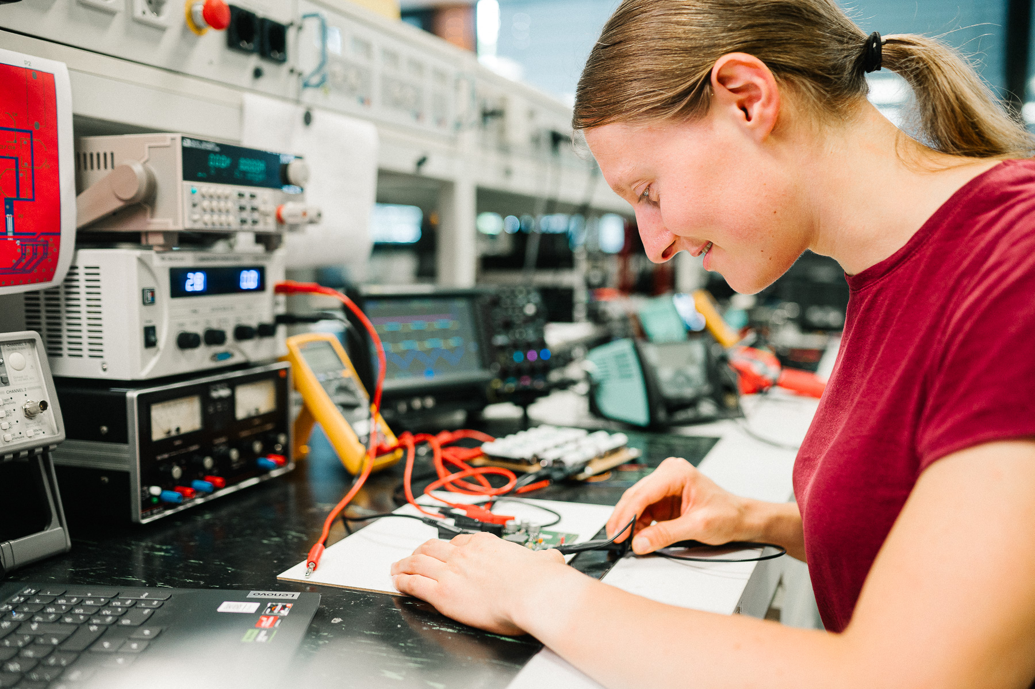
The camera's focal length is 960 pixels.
Is the white laminate board @ 410,534 out past 200 centimetres from the camera? (Y/N)
Answer:
N.
Is the yellow multimeter out past 70 centimetres from the camera? (Y/N)
Answer:
Y.
Is the spot at 1005,278 out past 40 centimetres from the camera? (Y/N)
Answer:
Y.
Is the spot at 670,183 out past 50 centimetres from the camera? (Y/N)
Answer:
Y.
Is the spot at 173,214 out past 60 centimetres from the camera? (Y/N)
Answer:
Y.
Is the spot at 116,37 out past 70 centimetres from the camera? (Y/N)
Answer:
Y.
need distance the yellow multimeter @ 333,401 to the white laminate board @ 410,534
A rough figure will do. Don't use digits.
Answer:
Twenty-six centimetres.
